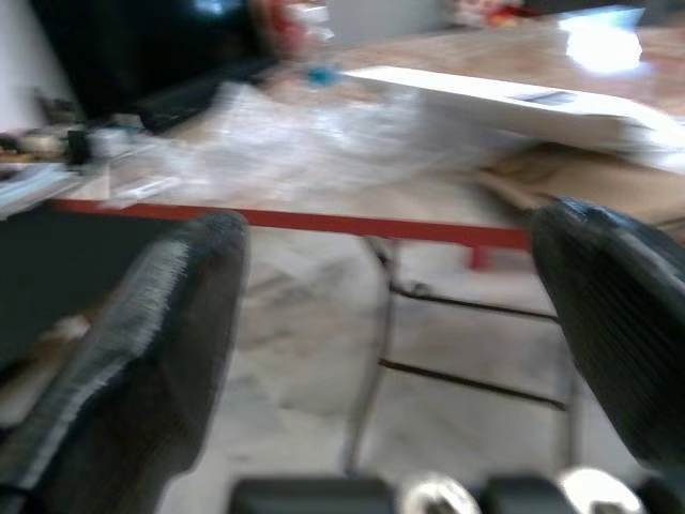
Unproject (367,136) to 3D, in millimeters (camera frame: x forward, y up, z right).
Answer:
(383, 103, 22)

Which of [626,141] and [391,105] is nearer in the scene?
[626,141]

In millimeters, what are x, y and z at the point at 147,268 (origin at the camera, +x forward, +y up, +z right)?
(65, -2, -30)

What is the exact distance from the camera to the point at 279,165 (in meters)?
0.43

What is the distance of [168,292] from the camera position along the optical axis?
62mm

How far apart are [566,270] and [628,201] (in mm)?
206

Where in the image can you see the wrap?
(322, 140)

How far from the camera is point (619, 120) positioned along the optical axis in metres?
0.26

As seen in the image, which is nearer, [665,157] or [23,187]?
[665,157]

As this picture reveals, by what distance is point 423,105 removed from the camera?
14.65 inches

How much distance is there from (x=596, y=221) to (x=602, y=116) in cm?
22.6

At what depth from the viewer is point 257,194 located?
15.36 inches

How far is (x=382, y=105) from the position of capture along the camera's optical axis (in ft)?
1.26

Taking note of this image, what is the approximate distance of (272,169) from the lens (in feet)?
1.40

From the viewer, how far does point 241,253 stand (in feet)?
0.30

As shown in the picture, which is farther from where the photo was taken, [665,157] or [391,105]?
[391,105]

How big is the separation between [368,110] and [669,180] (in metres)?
0.23

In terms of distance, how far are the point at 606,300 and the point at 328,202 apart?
0.29 metres
